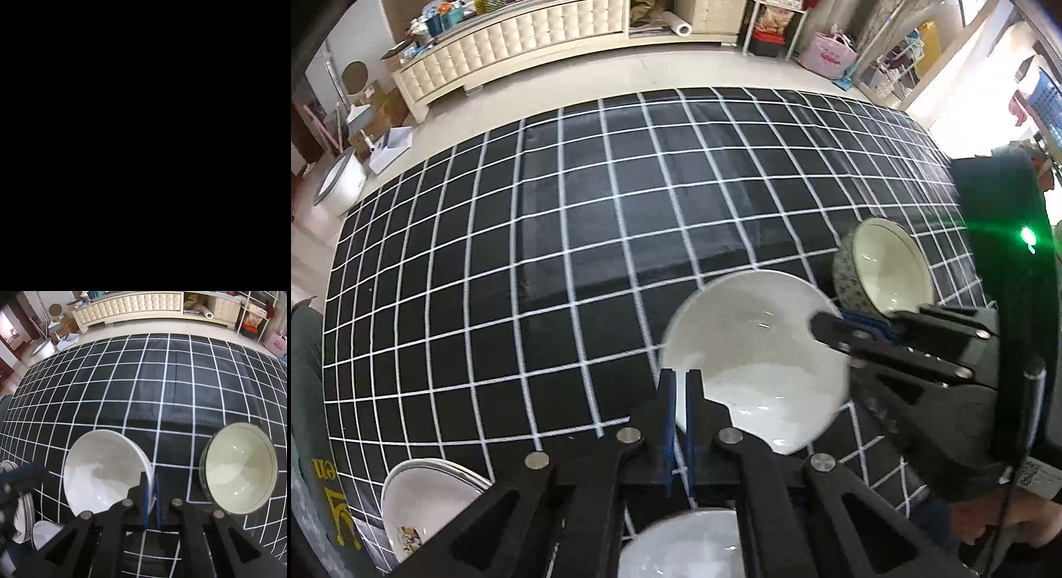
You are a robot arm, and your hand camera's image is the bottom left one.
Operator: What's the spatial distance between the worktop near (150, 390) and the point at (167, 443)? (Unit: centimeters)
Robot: 9.8 centimeters
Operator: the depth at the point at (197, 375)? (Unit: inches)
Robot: 8.8 inches
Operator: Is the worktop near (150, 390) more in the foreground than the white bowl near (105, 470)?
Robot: No
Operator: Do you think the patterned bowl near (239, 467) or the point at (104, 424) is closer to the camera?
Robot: The patterned bowl near (239, 467)
